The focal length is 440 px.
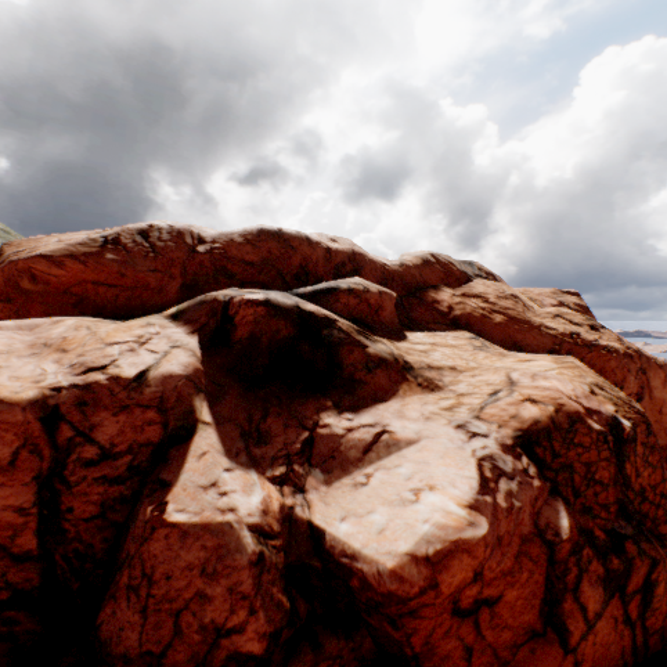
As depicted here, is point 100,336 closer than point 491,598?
No

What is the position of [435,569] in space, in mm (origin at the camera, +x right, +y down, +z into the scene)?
(2542, 5851, 11294)

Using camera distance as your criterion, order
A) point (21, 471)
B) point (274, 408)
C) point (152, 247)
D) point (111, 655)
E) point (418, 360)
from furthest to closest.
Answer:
point (152, 247) > point (418, 360) > point (274, 408) > point (21, 471) > point (111, 655)

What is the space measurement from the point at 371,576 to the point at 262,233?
1944 cm

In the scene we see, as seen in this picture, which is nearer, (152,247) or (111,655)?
(111,655)

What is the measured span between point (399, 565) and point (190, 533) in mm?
5552

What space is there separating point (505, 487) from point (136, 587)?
1072cm

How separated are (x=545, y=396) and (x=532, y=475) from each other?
3.81 metres

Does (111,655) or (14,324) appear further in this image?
(14,324)

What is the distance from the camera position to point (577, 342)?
29.6 metres

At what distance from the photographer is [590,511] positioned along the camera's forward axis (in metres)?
14.6

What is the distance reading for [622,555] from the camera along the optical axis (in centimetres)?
1404

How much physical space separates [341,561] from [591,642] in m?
7.80

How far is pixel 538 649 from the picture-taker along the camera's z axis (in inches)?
499

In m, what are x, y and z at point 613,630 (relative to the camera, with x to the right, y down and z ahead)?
(8.63, 9.09, 13.98)

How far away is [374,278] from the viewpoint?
2843 cm

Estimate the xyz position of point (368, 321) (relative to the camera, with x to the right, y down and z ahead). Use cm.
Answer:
(194, -67, 2410)

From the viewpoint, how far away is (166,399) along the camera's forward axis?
15380 millimetres

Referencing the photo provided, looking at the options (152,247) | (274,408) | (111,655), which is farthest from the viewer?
(152,247)

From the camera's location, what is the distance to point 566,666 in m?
12.7

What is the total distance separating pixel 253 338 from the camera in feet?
64.6

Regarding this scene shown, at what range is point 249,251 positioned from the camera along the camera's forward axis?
25039 mm

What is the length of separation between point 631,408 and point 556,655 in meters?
10.1
